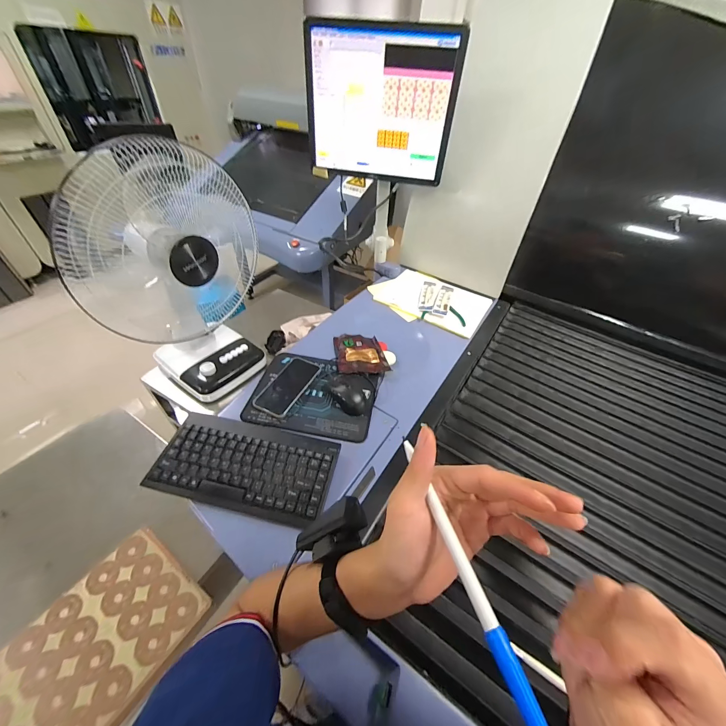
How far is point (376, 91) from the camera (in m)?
0.755
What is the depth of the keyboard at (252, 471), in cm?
52.6
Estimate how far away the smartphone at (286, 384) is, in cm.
67.4
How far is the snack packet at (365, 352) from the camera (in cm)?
77.1
